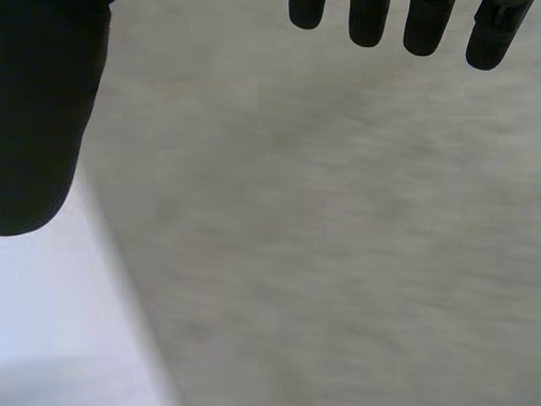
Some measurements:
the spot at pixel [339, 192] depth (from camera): 0.587 m
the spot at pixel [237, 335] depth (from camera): 0.571 m
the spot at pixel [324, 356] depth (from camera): 0.541 m
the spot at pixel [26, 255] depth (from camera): 0.468 m
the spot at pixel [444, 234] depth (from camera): 0.543 m
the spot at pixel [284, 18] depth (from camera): 0.670 m
